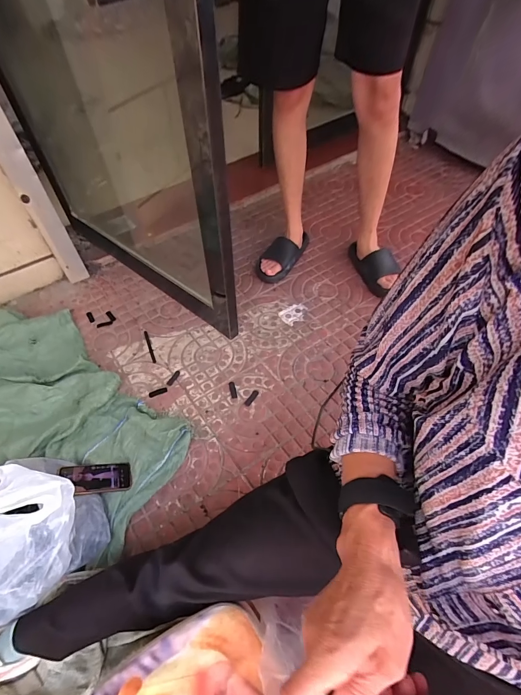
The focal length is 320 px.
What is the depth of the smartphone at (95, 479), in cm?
80.2
